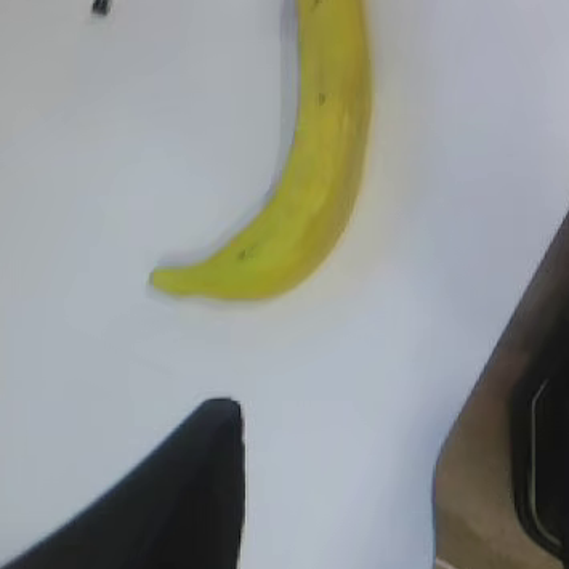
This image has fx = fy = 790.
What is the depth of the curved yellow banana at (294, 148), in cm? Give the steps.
Physical span ≈ 15.7 cm
Opposite edges: (226, 298), (362, 1)
Span in pixels = √((362 - 226)² + (298 - 1)²) = 327 px
Distance = focal length × physical span / span in pixels = 790 × 15.7 / 327 = 37.9 cm
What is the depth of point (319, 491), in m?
0.385
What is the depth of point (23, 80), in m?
0.427
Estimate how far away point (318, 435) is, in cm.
38.7
